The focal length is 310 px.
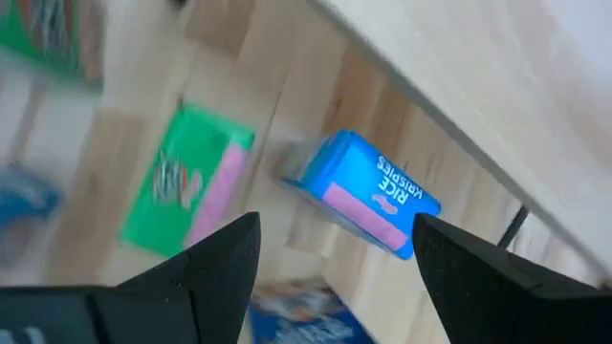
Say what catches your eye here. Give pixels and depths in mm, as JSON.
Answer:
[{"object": "green carton", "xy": [186, 182], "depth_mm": 138}]

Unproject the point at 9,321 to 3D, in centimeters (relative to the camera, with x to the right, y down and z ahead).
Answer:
(-3.3, 1.7, 3.4)

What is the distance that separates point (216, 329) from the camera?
68 mm

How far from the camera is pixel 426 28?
138mm

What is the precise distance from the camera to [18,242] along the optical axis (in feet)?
0.749

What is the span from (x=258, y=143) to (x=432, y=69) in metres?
0.164

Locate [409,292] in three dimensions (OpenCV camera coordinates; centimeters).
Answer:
(10.4, 12.2, 31.4)

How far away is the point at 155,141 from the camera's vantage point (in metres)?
0.249

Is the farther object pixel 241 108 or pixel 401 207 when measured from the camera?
pixel 241 108

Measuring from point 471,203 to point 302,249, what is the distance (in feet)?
0.621

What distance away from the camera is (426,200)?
0.565 feet

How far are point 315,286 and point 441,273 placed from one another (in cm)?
21.0

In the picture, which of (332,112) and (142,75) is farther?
(332,112)

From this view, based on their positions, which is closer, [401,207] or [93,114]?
[401,207]

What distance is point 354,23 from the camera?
0.424 ft

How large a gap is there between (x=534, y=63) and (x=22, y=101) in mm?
333

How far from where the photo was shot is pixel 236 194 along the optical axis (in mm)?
267

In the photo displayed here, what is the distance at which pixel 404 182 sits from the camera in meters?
0.168
